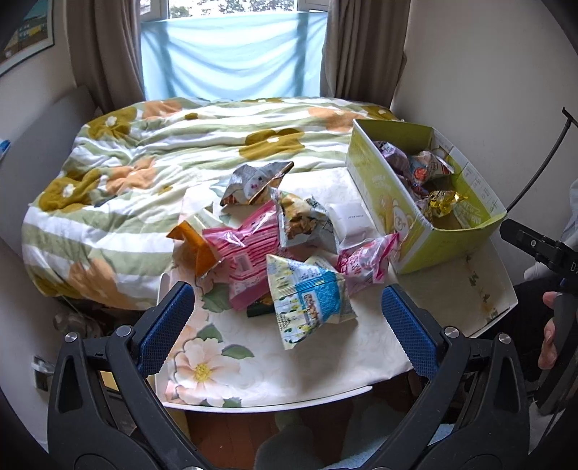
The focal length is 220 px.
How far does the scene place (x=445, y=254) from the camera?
0.292 m

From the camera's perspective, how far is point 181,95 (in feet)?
4.162

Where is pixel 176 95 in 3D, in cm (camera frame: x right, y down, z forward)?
(-80.0, -89.7, 125.9)

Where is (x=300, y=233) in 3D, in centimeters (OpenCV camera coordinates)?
(1.6, 1.6, 31.3)

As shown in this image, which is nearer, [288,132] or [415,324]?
[415,324]

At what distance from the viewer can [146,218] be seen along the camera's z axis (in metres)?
0.634

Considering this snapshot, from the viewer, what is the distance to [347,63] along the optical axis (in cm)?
116.4

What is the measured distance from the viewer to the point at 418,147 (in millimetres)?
490

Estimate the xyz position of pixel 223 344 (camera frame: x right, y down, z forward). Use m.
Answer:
(-0.090, 0.169, 0.264)

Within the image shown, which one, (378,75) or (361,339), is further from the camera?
(378,75)

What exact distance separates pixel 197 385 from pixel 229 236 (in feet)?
0.708

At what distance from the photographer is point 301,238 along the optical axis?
31.7 centimetres

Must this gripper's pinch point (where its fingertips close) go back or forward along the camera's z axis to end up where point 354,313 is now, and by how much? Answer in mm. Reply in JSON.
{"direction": "forward", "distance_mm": 154}

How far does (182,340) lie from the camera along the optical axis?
25.9 centimetres

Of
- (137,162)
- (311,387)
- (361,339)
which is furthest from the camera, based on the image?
(137,162)

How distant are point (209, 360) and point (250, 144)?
830 millimetres

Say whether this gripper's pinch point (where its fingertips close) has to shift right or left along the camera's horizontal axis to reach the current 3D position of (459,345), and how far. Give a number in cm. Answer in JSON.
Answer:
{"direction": "right", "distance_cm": 6.5}

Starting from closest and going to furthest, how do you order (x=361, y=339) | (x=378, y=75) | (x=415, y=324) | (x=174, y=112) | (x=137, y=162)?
(x=415, y=324) → (x=361, y=339) → (x=137, y=162) → (x=174, y=112) → (x=378, y=75)

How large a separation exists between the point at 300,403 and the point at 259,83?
166.9cm

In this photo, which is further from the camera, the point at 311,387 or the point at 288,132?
the point at 288,132

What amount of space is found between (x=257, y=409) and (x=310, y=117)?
107.8cm

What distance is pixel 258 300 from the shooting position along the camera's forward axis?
302 mm

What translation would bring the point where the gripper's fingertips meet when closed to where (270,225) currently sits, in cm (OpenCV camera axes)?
(-2.5, -2.9, 17.6)

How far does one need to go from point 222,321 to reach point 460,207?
53.5 centimetres

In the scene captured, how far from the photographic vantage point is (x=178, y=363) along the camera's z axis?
9.26 inches

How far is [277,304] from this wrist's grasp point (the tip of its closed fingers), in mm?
130

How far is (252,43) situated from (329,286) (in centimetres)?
155.2
